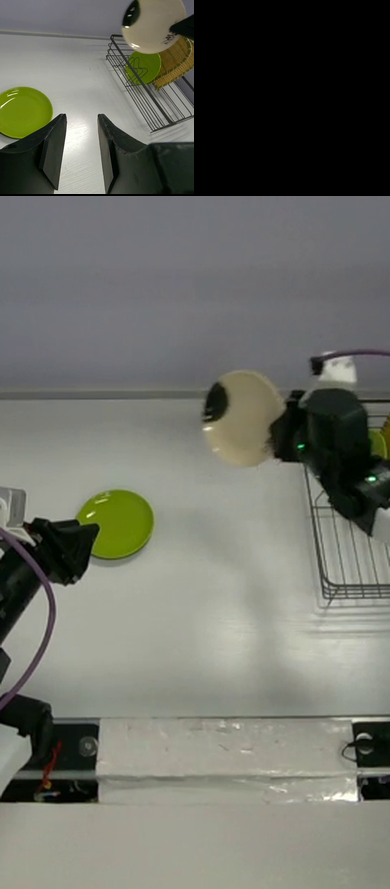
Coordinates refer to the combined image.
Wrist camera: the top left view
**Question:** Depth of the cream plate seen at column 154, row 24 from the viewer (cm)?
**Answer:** 40.4 cm

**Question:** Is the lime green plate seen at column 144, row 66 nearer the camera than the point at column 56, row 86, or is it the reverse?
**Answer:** The point at column 56, row 86

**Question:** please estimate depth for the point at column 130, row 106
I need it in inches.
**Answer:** 23.3 in

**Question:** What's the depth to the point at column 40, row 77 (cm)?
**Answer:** 50.2 cm

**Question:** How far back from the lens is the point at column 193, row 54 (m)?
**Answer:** 0.623 m

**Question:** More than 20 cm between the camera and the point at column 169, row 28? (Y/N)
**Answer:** Y

